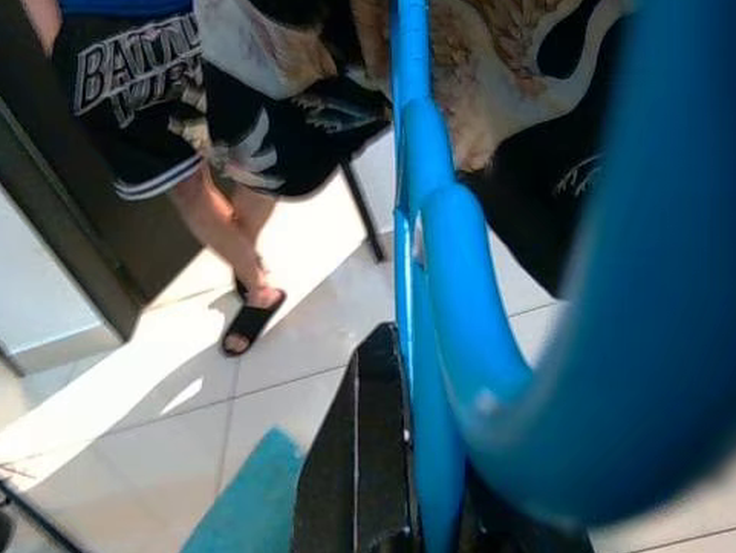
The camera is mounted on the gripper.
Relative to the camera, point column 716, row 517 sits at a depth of 87 cm.
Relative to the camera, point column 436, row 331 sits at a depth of 7 cm.
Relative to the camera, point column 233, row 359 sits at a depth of 142 cm.
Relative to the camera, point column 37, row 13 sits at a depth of 102 cm.
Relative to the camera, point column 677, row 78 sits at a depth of 5 cm.
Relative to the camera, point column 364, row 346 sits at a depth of 9 cm.
